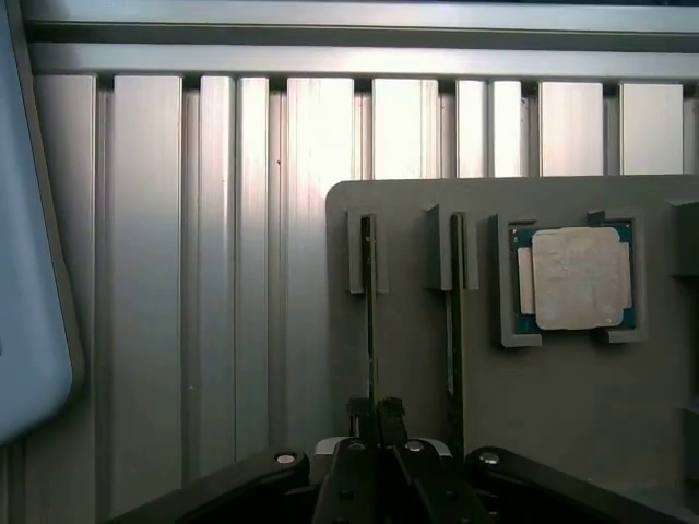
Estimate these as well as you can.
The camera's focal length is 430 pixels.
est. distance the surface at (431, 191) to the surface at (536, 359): 9.0 centimetres
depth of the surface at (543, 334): 19.4 centimetres
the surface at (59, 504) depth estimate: 19.5 centimetres
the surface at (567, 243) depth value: 18.1 centimetres
